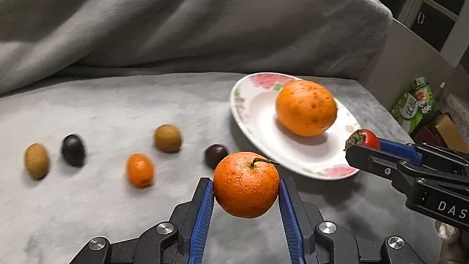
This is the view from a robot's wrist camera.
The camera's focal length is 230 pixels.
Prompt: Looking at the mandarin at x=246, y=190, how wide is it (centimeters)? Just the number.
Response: 3

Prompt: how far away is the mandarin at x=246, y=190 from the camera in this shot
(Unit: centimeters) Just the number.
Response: 11

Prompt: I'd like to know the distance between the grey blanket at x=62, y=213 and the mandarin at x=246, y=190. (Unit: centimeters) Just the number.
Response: 15

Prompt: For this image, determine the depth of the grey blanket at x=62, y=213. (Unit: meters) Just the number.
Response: 0.13

